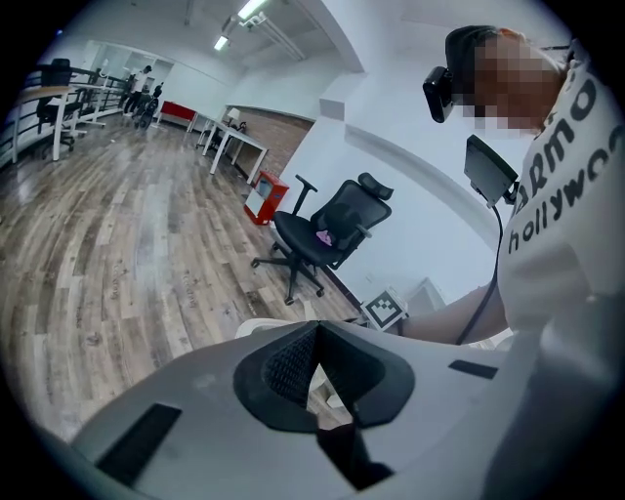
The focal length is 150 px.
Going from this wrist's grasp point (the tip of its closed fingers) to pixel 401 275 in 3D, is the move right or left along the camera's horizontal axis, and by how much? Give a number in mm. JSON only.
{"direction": "right", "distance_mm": 797}

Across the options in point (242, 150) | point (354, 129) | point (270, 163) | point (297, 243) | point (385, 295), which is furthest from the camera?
point (242, 150)

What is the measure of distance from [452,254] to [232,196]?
8.336ft

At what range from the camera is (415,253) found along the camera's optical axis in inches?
46.81

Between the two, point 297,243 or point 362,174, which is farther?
point 362,174

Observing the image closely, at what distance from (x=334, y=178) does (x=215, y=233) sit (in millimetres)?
1369

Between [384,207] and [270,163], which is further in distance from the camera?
[270,163]

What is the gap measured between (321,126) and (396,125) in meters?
0.871

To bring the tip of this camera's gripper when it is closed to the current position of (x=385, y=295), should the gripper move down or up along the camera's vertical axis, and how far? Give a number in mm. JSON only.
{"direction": "down", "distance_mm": 34}

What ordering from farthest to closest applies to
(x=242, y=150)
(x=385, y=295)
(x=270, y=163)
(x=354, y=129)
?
(x=242, y=150), (x=270, y=163), (x=354, y=129), (x=385, y=295)

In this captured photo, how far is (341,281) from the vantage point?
1588 millimetres

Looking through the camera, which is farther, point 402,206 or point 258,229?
point 258,229

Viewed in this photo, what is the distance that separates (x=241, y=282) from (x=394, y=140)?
176.3 cm

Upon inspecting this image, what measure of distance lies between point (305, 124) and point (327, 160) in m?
0.920

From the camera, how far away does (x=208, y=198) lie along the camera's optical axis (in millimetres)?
1389

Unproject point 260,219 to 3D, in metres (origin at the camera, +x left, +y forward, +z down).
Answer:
(0.629, 1.585, -0.351)

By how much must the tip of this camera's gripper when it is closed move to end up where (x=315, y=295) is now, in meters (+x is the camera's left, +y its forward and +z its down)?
(0.008, 1.194, 0.358)

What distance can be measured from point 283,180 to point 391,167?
128.9 cm

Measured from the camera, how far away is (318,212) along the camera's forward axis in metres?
1.335

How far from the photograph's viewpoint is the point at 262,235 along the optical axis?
1.511m

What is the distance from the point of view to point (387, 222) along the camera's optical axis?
1.321 metres

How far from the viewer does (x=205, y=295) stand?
0.701m

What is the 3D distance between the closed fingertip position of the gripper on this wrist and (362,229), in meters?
0.718

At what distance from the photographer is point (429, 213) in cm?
110.8

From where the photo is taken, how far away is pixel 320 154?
4.931 feet

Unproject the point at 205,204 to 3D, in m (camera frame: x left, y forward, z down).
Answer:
(1.144, 1.283, -0.474)

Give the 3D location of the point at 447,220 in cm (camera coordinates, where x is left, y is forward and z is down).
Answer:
(-115.1, 102.1, -26.3)
